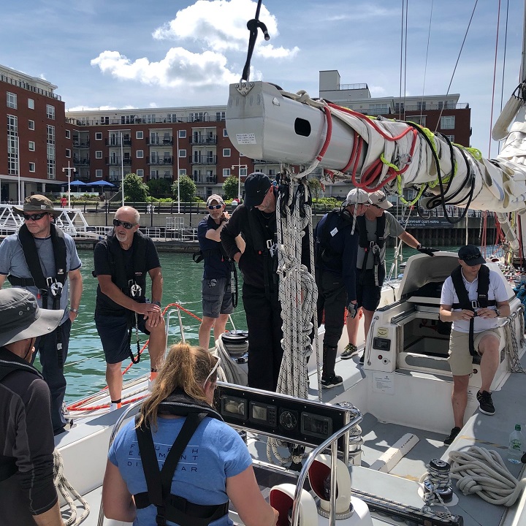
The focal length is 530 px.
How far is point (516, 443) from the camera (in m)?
3.230
